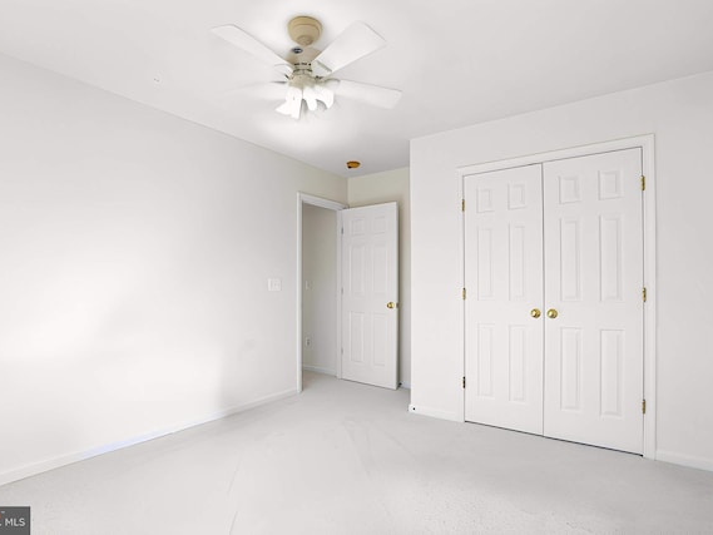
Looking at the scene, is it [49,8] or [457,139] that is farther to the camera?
[457,139]

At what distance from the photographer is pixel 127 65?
94.9 inches

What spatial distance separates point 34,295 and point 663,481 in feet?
12.9

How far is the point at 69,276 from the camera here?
251cm

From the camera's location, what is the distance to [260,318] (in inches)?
151

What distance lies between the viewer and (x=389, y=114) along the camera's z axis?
3.16m

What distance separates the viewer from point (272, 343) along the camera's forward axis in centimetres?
395

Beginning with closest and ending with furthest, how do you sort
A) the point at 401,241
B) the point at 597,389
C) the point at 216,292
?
the point at 597,389 < the point at 216,292 < the point at 401,241

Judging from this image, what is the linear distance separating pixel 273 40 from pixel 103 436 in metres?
2.80

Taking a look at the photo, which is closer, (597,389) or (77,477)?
(77,477)

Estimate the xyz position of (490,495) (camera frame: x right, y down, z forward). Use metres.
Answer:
(0.74, 1.26, 2.20)

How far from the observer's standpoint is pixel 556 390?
303 centimetres

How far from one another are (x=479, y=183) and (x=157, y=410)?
3.19 meters

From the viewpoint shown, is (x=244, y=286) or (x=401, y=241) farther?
(x=401, y=241)

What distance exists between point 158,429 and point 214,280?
1.25 metres

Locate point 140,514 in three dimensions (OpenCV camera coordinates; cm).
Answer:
(-110, 125, 197)

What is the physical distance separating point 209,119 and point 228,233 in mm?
976

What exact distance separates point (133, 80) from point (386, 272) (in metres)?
3.00

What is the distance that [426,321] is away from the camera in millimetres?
3625

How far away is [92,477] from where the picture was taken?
2.32 m

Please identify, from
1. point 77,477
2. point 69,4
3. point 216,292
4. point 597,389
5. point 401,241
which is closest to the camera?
point 69,4

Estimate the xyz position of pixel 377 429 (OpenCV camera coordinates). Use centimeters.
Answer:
(17, 130, 318)

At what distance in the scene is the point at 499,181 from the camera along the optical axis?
10.8 ft
